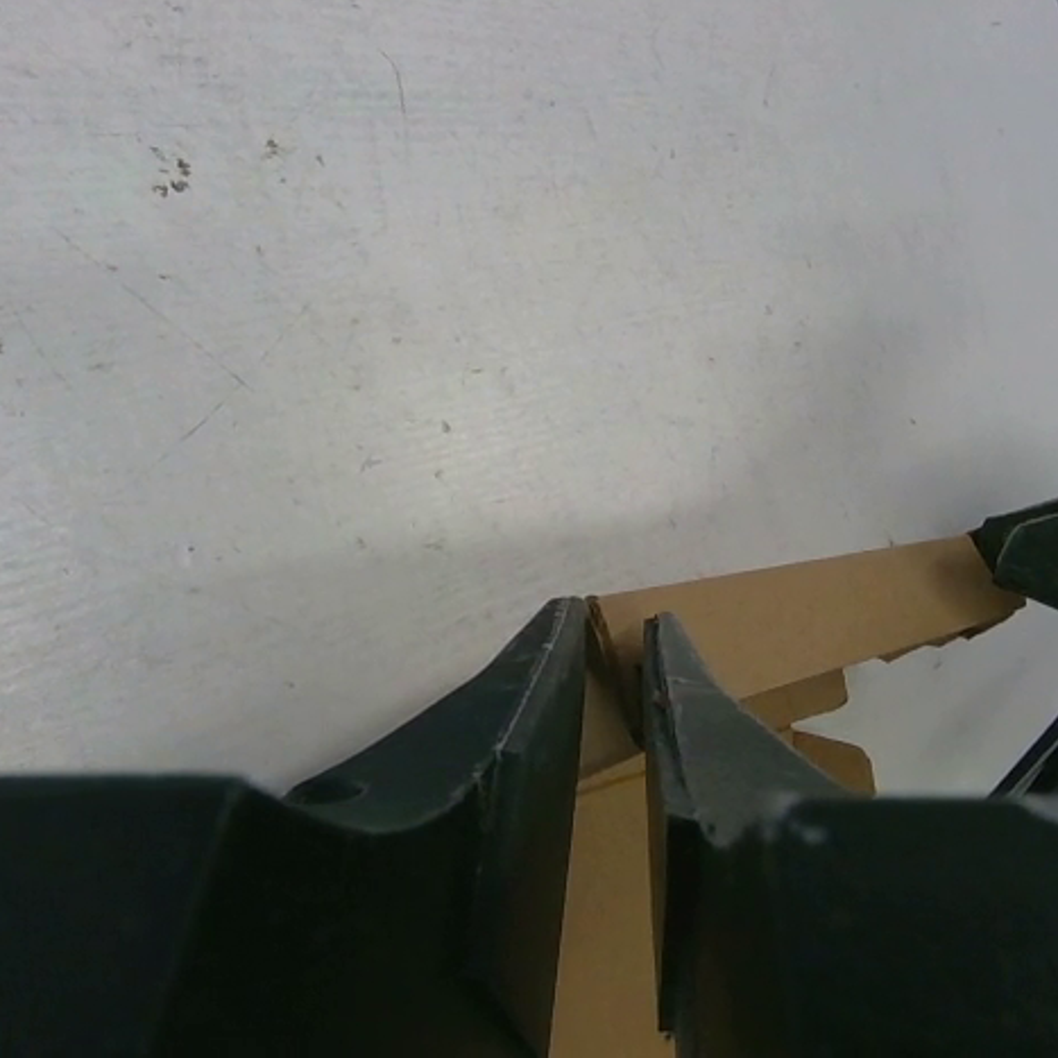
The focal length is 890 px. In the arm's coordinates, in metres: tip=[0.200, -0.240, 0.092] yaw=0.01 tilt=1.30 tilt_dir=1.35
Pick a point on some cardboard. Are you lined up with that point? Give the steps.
Cardboard: at (778, 633)
Going straight down, the gripper lands at: (599, 630)
Offset right in the image ≈ 0.038 m
Offset up in the image ≈ 0.005 m
Image right, in the arm's axes = (cos(yaw), sin(yaw)) = (cos(0.01), sin(0.01)) = (1.000, 0.010)
Image up, in the arm's axes = (-sin(yaw), cos(yaw)) = (-0.010, 1.000)
Move = offset right · image right + offset up · image up = 0.038 · (1.000, 0.010) + 0.005 · (-0.010, 1.000) = (0.038, 0.005) m
Target = tip + move = (0.200, -0.240) + (0.038, 0.005) = (0.238, -0.235) m
Distance to move = √(0.038² + 0.005²) = 0.038 m
Lined up (within 0.02 m)? 0.038 ≥ 0.02, so no
